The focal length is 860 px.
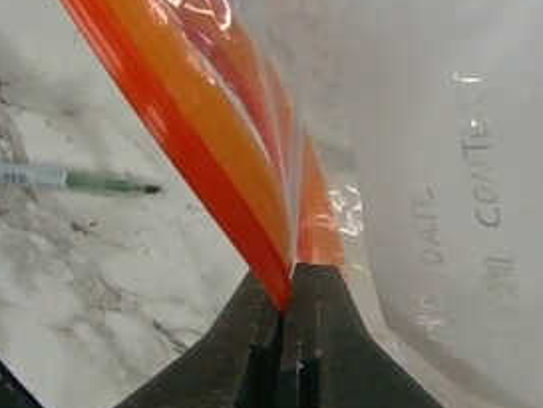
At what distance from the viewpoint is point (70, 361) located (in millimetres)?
382

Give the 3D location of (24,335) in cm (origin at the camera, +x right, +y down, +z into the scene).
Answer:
(-10.9, 5.8, 39.5)

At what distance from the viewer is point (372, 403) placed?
8.6 centimetres

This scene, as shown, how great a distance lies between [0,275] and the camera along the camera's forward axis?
1.323 ft

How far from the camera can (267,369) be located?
0.325 ft

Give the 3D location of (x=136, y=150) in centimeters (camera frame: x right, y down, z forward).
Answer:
(-5.6, -2.3, 36.9)

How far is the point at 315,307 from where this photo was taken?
0.118m

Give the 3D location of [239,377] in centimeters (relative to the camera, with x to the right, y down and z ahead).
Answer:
(-0.3, 1.8, 9.3)

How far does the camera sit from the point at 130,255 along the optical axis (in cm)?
36.9

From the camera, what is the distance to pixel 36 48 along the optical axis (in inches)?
15.69

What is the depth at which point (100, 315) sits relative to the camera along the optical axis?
1.231 ft

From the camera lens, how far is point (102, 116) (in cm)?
37.8
